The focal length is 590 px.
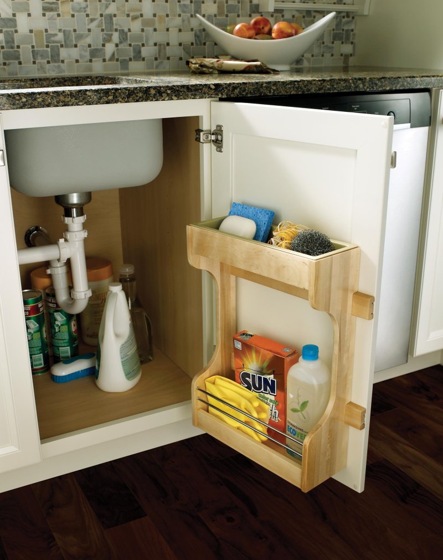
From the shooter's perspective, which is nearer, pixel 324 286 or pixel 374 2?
pixel 324 286

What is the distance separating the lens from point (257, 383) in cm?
132

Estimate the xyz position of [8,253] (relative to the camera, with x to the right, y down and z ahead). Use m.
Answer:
(-0.42, -0.05, 1.16)

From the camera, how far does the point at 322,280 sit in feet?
3.40

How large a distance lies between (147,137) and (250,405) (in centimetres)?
67

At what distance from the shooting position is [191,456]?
1.57 m

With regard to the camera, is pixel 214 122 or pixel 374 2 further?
pixel 374 2

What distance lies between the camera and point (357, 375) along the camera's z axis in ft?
3.71

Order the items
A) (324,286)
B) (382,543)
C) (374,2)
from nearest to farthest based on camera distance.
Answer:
(324,286)
(382,543)
(374,2)

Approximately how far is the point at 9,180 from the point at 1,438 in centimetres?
56

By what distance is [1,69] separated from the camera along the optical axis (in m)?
1.71

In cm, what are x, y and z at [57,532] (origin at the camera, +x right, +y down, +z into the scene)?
(-36, 56, 131)

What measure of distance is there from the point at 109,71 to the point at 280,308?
104cm

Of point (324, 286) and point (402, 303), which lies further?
point (402, 303)

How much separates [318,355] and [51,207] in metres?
1.06

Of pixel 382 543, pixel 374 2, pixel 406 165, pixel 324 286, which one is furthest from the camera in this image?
pixel 374 2

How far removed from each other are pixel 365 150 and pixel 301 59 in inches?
50.5

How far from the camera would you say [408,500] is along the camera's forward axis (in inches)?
54.4

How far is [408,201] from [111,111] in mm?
847

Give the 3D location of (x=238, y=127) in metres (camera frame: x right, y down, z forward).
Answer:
(0.04, -0.33, 1.28)

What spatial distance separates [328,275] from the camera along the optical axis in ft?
3.41

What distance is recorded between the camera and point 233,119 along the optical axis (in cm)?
129

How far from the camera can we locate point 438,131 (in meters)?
1.61
